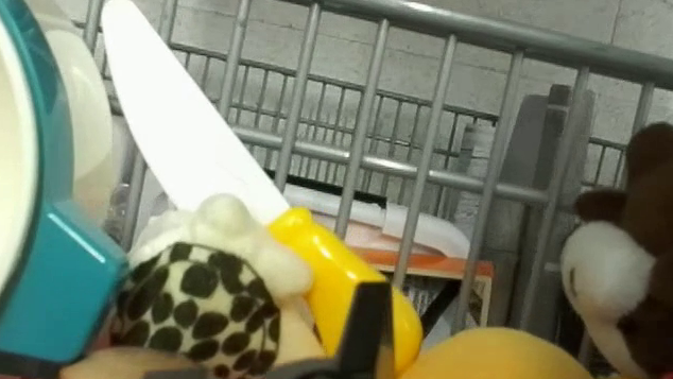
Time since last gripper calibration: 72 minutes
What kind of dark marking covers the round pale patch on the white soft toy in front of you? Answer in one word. Spots
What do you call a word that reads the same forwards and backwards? A palindrome
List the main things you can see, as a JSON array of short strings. ["knife", "teal object", "white plush toy", "brown and white plush toy", "grey metal bars", "yellow rounded object"]
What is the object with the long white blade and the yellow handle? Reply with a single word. Knife
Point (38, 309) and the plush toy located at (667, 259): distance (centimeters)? 15.0 cm.
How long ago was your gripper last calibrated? 72 minutes ago
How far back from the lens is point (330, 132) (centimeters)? 87.0 cm.
